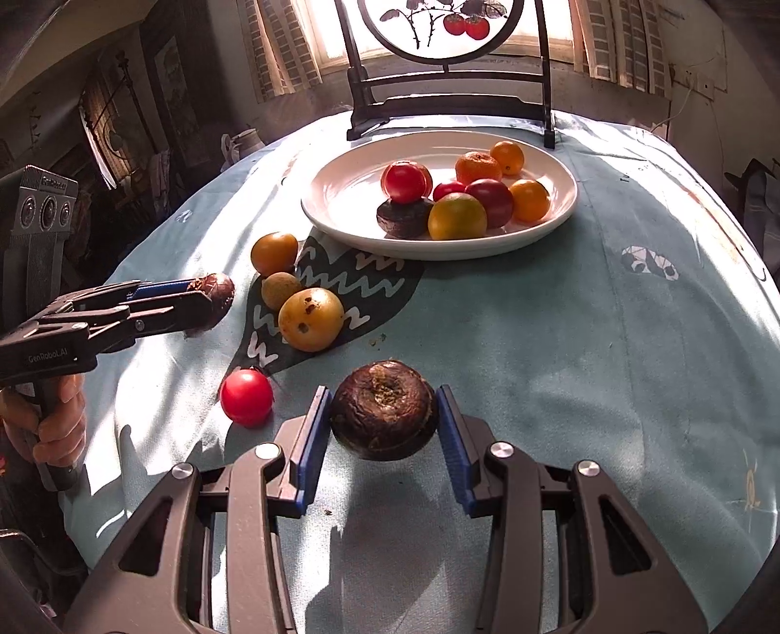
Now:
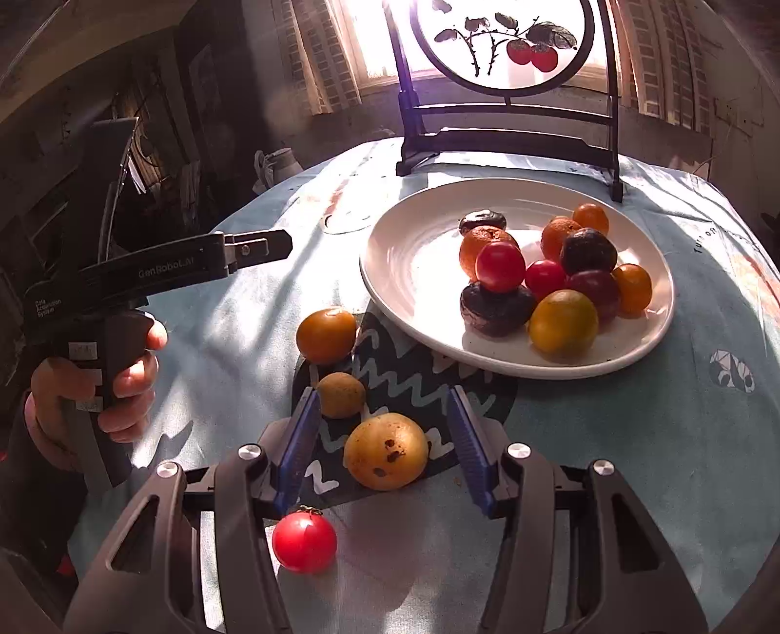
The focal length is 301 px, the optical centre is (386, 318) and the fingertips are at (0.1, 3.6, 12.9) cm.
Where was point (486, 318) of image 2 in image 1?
[395, 221]
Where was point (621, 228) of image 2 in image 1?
[538, 161]
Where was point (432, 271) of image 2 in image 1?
[363, 202]
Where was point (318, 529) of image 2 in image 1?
[257, 382]
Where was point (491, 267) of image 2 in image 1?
[395, 182]
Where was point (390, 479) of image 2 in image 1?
[312, 333]
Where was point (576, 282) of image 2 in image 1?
[468, 190]
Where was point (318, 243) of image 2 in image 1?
[274, 197]
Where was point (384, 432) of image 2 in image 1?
[305, 294]
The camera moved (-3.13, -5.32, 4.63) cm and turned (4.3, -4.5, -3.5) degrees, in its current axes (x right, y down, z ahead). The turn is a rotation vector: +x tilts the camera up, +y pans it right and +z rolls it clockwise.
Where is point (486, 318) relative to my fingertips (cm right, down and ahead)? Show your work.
Match in image 1: (395, 221)
Lens distortion: small
With the camera's turn undone = (395, 221) rotated by (-4.3, 4.5, 3.5) degrees = (423, 246)
Disparity in y = 246 − 318 = -72 px
Pixels from centre = 246 − 318 = -72 px
Depth = (focal length × move down − pixels from centre × move ahead) / disparity = (301 × (-5.32) − (-72) × 4.63) / (-72) = (-1601.32 − (-333.36)) / (-72) = -1267.96 / (-72) = 17.6 cm
Right of the camera ≈ 6.1 cm
Down from the camera ≈ 0.0 cm
Offset = (right, down, depth) − fingertips = (6.1, 0.0, 17.6) − (0.1, 3.6, 12.9) = (6.0, -3.6, 4.7) cm
If I closed now, would that point be between the fingertips? no
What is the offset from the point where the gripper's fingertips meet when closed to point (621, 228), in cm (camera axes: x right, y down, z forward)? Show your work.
Match in image 1: (538, 161)
Lens distortion: too large to triangulate
Estimated depth ≈ 21.2 cm
Right of the camera ≈ 22.5 cm
Down from the camera ≈ -8.5 cm
Offset = (right, down, depth) − fingertips = (22.5, -8.5, 21.2) − (0.1, 3.6, 12.9) = (22.4, -12.1, 8.3) cm
If I closed now, would that point be between the fingertips? no
